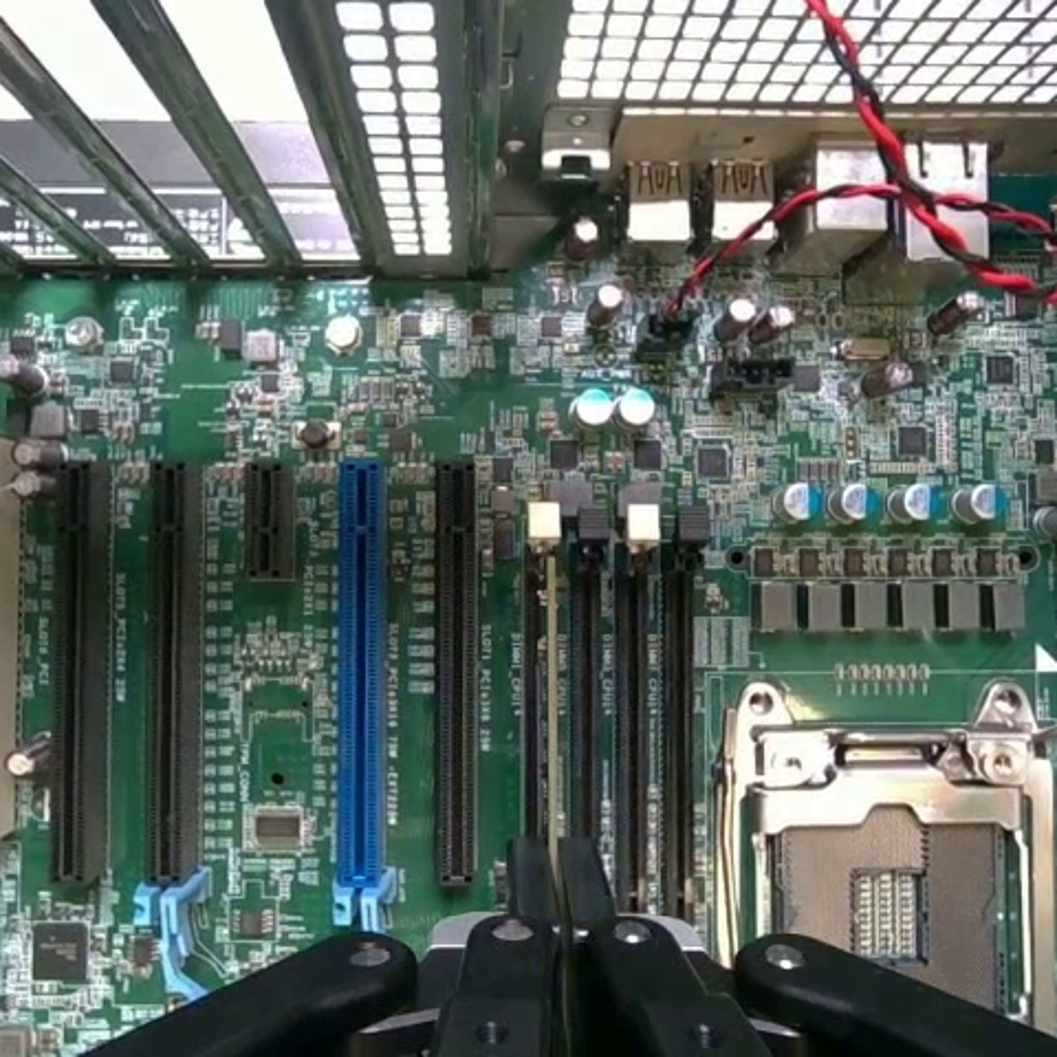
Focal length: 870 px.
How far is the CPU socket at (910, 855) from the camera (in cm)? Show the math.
Real size: about 7.5 cm
Edges: (723, 855), (1055, 855)
Size in pixels = 1055 - 723 = 332 px
Depth = focal length * real size / size in pixels = 870 * 7.5 / 332 = 19.7 cm
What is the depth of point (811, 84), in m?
0.15
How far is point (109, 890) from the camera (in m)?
0.19
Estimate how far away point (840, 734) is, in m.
0.19
